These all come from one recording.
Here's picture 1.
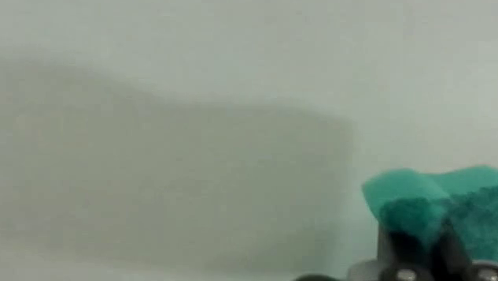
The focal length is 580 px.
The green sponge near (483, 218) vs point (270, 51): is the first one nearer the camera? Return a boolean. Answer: true
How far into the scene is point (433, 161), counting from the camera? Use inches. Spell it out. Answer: eight inches
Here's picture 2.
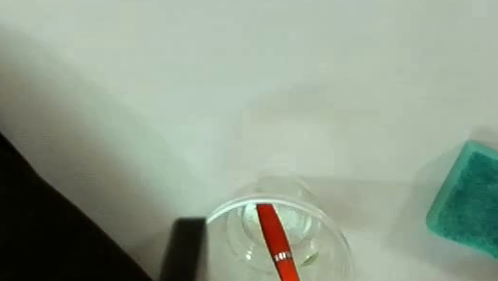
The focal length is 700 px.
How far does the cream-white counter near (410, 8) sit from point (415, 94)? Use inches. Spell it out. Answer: two inches
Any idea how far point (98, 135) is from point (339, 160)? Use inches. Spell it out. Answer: six inches
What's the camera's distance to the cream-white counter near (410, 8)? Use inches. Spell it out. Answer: sixteen inches
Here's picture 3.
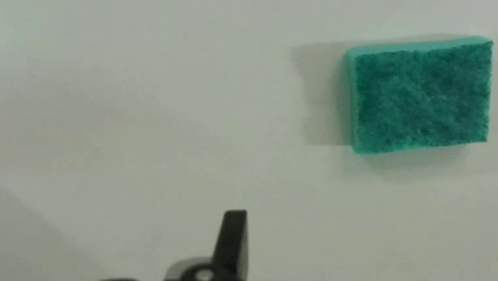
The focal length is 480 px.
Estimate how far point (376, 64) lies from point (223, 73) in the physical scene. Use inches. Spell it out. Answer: three inches
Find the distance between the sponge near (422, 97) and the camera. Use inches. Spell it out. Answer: eleven inches
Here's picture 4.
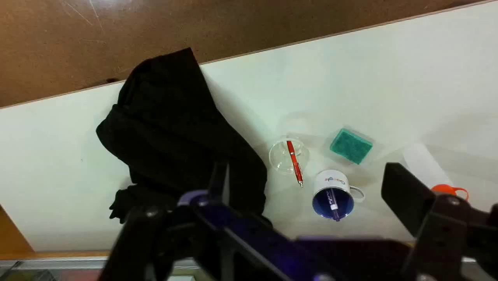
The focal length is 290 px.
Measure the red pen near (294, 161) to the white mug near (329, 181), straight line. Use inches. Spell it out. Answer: four inches
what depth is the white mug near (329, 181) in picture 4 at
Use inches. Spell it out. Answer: twenty-seven inches
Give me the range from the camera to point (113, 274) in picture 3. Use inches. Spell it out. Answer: thirteen inches
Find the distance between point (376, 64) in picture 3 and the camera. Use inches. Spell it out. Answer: ten inches
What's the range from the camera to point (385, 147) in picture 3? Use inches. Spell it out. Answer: eleven inches
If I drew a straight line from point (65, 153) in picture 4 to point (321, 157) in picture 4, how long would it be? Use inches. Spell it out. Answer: thirty inches
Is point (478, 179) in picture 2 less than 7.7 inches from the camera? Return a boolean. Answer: false
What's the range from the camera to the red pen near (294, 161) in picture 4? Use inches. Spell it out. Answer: twenty-seven inches
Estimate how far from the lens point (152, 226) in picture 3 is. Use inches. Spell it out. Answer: twelve inches
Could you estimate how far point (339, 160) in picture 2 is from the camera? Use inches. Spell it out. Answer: seventeen inches
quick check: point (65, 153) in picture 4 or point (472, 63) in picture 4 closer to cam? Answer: point (472, 63) in picture 4
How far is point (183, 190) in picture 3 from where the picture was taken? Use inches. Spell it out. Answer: twelve inches
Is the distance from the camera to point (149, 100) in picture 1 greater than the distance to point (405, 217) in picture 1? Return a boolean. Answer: true
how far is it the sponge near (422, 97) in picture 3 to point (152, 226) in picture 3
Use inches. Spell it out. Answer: seven inches
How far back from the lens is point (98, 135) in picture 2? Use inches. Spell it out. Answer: eighteen inches
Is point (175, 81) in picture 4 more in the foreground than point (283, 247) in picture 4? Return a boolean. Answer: false
